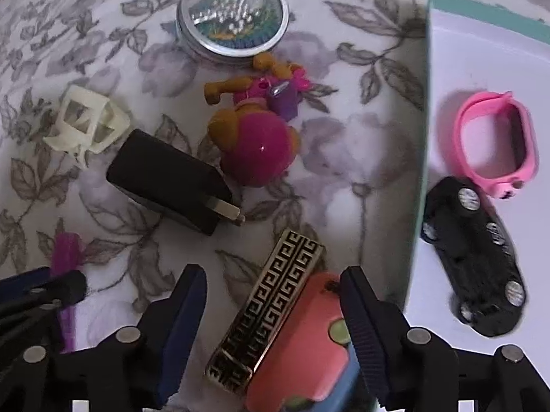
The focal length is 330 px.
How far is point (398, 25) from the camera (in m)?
0.20
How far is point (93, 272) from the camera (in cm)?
17.2
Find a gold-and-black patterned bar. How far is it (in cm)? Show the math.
Position in the image: (270, 315)
Endpoints: (246, 301), (285, 323)
Size in pixels = sqrt((285 - 246)^2 + (323 - 301)^2) = 45 px
True size: about 1.9 cm
Depth = focal length * true size / size in pixels = 330 * 1.9 / 45 = 13.9 cm
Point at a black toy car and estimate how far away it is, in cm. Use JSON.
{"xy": [474, 258], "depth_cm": 11.6}
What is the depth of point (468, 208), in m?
0.12
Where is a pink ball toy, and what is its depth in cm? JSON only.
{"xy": [256, 142], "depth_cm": 14.7}
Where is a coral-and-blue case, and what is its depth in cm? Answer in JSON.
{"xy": [307, 360], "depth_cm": 12.0}
